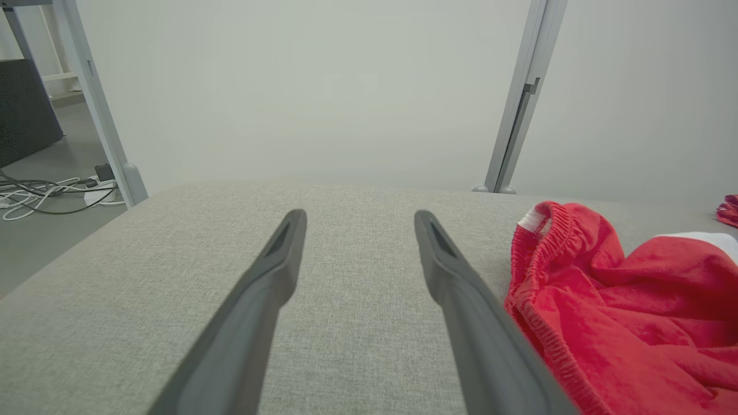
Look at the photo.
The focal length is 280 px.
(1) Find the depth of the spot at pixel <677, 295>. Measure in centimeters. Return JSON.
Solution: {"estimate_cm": 20}
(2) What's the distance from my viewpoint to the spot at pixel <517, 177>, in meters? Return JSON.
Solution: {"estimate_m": 0.71}
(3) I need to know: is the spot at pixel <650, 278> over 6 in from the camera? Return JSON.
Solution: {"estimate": true}
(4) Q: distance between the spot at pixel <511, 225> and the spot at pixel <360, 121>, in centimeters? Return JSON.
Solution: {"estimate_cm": 43}
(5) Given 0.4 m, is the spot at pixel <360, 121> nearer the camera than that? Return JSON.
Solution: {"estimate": false}
